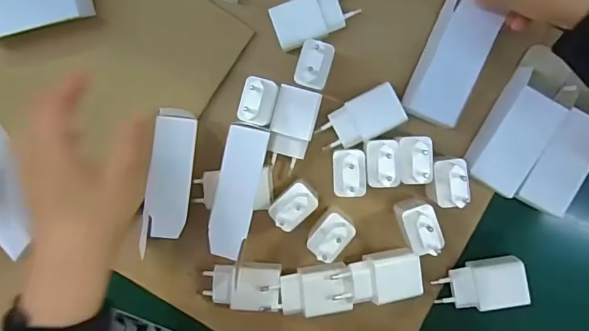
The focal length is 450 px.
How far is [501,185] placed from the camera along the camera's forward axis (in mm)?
391

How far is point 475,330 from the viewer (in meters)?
0.466

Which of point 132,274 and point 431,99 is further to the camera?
point 132,274

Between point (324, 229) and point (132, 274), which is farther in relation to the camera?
point (132, 274)

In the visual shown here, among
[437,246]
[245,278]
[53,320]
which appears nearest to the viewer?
[53,320]

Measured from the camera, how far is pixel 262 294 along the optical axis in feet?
1.357

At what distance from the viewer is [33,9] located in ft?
1.292

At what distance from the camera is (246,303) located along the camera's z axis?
41.6cm

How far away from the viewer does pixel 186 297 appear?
0.443m

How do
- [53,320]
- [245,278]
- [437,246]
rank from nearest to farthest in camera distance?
1. [53,320]
2. [437,246]
3. [245,278]

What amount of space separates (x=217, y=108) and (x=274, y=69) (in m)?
0.067

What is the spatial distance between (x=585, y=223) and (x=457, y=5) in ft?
0.875

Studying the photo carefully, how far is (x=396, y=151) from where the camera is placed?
38.1 centimetres

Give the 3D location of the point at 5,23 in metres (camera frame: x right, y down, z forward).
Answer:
(-0.262, -0.129, 0.400)

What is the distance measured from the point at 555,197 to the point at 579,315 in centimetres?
15.7

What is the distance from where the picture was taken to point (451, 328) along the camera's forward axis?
0.475m

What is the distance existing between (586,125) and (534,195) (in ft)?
0.245

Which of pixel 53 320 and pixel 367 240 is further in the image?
pixel 367 240

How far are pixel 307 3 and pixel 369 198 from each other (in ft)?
0.608

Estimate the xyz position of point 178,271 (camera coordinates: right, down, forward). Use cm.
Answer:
(-11.1, 10.0, 43.9)

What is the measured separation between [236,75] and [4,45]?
23.2 cm

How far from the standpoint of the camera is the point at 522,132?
38.7 centimetres

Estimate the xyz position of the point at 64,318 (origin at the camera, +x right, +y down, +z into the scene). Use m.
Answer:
(-0.135, 0.089, 0.272)
